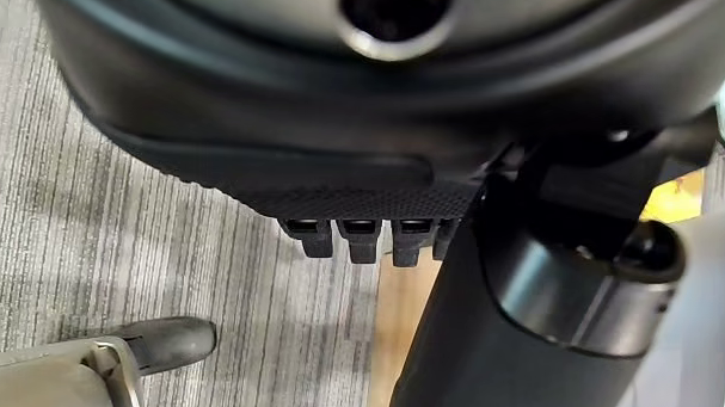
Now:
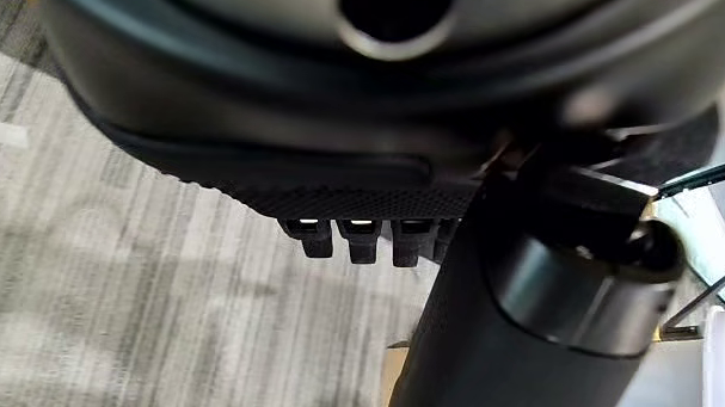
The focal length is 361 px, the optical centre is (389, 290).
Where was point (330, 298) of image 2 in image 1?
hidden
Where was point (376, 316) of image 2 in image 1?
hidden
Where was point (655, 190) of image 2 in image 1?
moved
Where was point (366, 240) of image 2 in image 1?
on the gripper
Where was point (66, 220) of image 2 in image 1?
[10, 104]
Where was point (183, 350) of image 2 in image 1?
[157, 251]
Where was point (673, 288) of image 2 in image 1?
on the gripper
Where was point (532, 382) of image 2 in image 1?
on the gripper
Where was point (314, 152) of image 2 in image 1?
on the gripper
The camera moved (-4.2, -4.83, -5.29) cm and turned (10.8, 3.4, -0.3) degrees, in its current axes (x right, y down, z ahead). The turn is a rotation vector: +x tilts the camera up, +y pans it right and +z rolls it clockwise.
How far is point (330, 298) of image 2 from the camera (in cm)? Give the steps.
Match in image 1: hidden, so can't triangulate
Estimated depth ≈ 62.4 cm
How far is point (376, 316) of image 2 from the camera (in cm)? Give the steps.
Match in image 1: hidden, so can't triangulate
Estimated depth ≈ 67.1 cm
